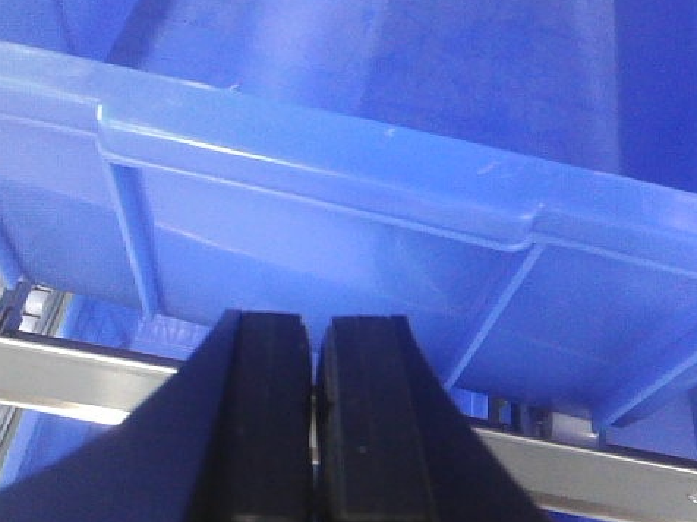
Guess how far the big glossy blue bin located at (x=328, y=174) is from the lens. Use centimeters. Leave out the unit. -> 19.0
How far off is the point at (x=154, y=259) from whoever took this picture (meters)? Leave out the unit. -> 0.287
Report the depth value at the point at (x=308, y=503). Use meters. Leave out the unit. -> 0.080
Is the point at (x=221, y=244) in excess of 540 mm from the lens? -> no
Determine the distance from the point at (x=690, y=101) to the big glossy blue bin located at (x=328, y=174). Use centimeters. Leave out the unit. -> 24.4
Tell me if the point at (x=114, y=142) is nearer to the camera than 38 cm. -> yes
